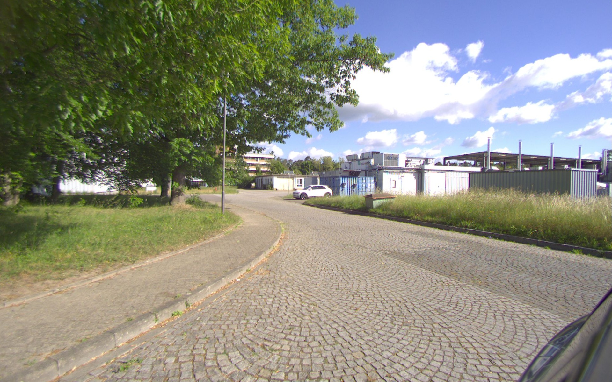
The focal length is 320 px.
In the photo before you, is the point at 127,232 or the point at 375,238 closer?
the point at 127,232

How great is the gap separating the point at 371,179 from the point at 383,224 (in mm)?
26749

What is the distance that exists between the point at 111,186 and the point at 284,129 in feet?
34.1

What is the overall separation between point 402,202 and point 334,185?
2137 centimetres

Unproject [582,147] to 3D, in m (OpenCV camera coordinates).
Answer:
(50.65, -7.00, 57.16)

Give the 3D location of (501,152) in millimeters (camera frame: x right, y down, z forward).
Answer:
(32023, -5438, 50751)

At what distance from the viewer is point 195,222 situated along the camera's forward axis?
959 cm

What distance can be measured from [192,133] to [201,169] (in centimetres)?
413

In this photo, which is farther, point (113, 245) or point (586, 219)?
point (586, 219)

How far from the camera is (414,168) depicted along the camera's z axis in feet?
134

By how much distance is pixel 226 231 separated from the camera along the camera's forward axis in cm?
921

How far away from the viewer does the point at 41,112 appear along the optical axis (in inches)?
132

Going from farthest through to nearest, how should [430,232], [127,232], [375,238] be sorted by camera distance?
[430,232] → [375,238] → [127,232]

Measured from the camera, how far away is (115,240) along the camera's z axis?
6585 mm

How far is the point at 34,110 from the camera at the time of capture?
330 cm

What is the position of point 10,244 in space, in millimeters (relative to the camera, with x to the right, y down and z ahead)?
(-4852, 914, 5265)

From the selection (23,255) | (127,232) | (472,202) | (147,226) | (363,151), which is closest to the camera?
(23,255)

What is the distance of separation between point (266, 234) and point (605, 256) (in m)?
8.53

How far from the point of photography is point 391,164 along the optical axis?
3936cm

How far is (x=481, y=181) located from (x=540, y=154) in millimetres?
44968

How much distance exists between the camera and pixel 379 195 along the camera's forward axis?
18387mm

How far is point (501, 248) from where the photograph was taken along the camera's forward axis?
7.71 m

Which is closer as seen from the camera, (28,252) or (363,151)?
(28,252)
